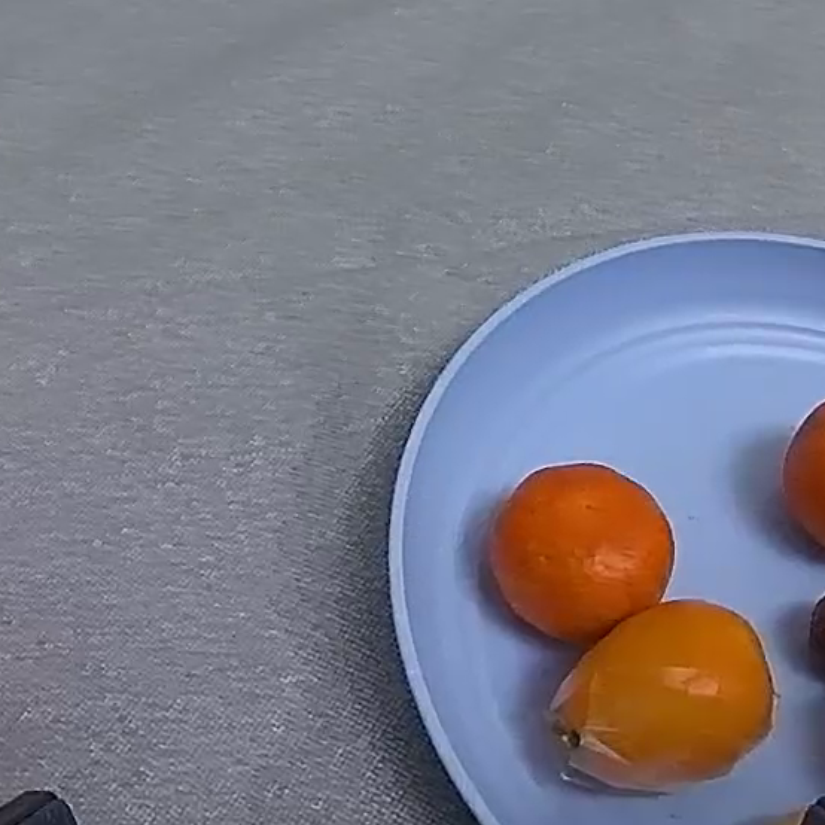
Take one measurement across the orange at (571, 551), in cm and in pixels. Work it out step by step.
True span ≈ 3.6 cm
Edge pixels: (502, 595), (653, 500)
Span in the image = √((653 - 502)² + (595 - 500)²) = 178 px
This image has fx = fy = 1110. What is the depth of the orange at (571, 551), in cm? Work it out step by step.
Distance = focal length · true span / span in the image = 1110 · 3.6 / 178 = 22.4 cm
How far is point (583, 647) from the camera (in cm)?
22.2
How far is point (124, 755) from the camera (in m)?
0.21
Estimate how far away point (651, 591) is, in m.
0.22
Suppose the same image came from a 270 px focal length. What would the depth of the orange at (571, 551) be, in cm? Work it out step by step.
Distance = focal length · true span / span in the image = 270 · 3.6 / 178 = 5.5 cm
